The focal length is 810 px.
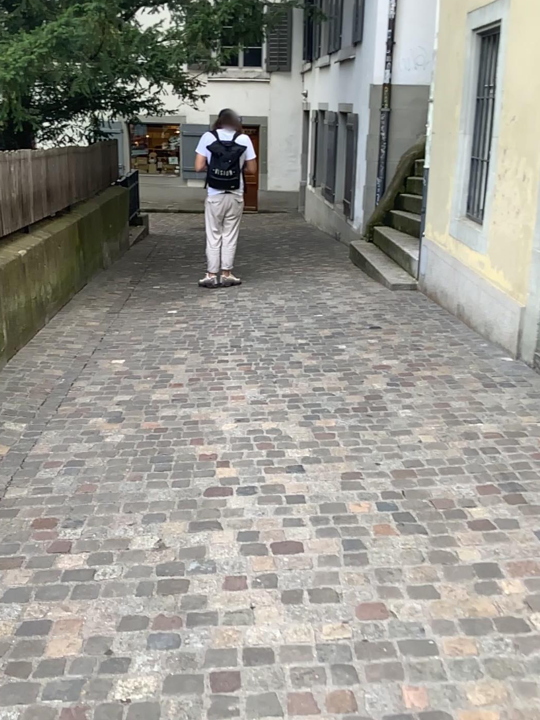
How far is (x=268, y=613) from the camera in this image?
246cm

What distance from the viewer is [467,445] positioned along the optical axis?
3749 mm

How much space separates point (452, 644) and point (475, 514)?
85 centimetres

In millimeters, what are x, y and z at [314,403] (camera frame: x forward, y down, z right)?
(4459, 235, 243)

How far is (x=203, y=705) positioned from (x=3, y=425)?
248cm

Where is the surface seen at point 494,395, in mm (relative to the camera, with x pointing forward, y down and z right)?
(4430, 192, 1222)

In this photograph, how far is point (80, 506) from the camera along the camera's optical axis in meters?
3.25

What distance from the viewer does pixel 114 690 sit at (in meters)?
2.13

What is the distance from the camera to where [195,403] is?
4558mm

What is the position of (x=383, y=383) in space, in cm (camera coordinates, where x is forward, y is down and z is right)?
(472, 14, 66)

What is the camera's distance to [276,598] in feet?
8.34

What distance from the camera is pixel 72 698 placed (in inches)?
83.2

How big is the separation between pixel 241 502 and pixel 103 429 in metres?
1.17

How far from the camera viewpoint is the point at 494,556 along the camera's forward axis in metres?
2.75

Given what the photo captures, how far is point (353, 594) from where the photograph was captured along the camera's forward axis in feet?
8.37
